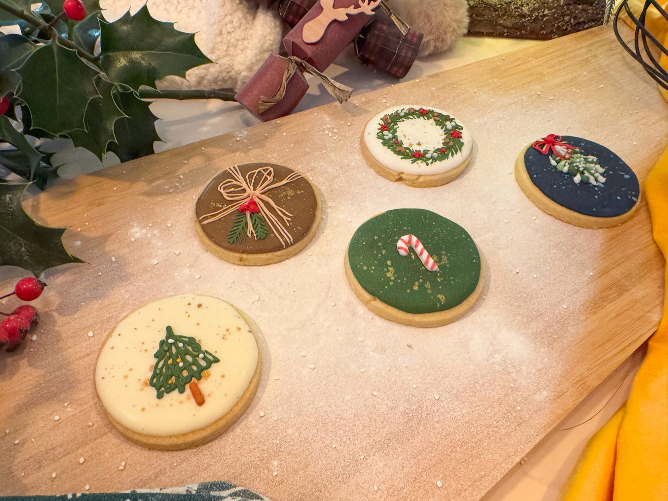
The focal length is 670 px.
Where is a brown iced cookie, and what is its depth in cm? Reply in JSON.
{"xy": [256, 213], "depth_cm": 35.7}
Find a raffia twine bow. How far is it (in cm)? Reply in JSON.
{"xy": [254, 192], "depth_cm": 36.2}
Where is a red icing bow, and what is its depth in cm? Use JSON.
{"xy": [553, 145], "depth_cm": 40.2}
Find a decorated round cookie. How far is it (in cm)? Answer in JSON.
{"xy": [178, 372], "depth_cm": 29.9}
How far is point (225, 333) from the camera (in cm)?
31.5
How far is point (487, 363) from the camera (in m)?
0.327
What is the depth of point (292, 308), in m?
0.340
